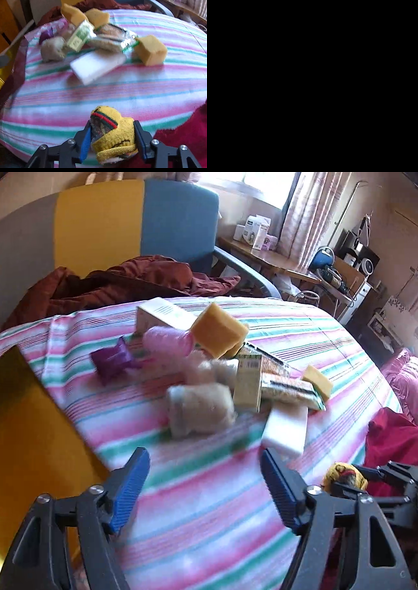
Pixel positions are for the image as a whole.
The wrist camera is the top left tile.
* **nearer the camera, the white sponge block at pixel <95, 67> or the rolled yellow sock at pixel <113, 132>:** the rolled yellow sock
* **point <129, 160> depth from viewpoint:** 10.7 cm
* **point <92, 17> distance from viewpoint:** 24.3 cm
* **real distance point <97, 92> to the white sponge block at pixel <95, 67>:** 4.3 cm
